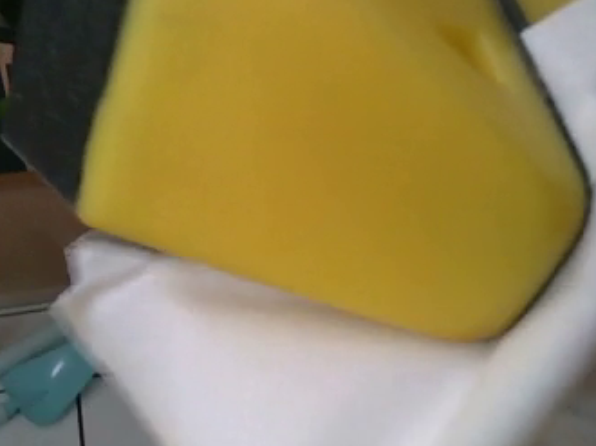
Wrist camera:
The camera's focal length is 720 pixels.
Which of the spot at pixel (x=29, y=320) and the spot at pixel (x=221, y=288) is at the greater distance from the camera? The spot at pixel (x=29, y=320).
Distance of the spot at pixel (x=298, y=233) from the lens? 54 millimeters.
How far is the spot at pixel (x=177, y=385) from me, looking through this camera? 64 millimeters.
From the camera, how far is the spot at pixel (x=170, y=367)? 64 millimeters.
